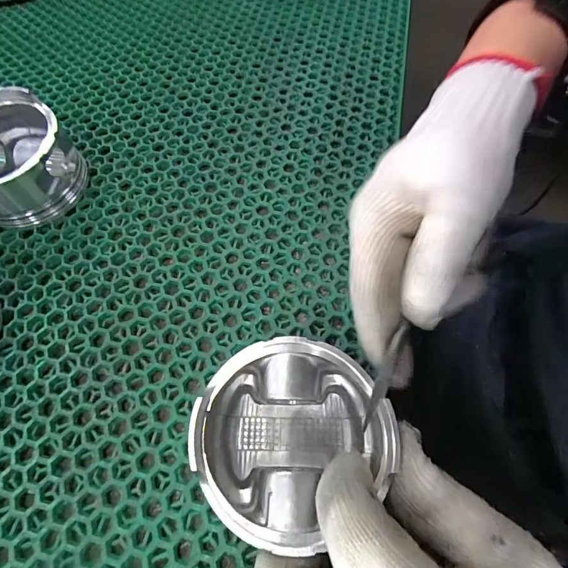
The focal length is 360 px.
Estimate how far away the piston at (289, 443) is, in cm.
16.0
